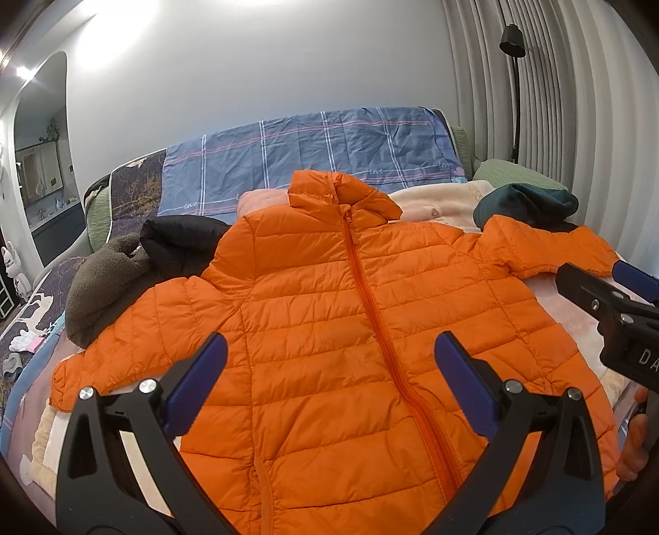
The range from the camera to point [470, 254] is 0.358 m.
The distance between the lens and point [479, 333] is 0.230 m.
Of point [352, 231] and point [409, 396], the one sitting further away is point [352, 231].
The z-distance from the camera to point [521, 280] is 0.296 m.
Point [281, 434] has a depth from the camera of 0.167 m.
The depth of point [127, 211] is 1.004 m.
